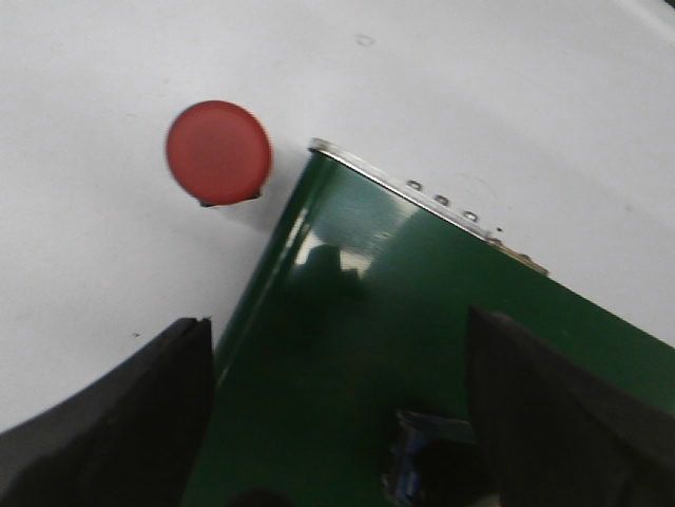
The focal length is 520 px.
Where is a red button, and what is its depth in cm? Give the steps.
Position in the image: (218, 150)
Opposite edges: (202, 102), (235, 202)
Apparent size = √((235 − 202)² + (202 − 102)²) = 105 px
True size ≈ 3.9 cm
Depth = focal length × true size ÷ apparent size = 520 × 3.9 ÷ 105 = 19.3 cm
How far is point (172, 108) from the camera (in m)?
0.260
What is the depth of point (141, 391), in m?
0.085
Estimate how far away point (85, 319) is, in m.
0.255
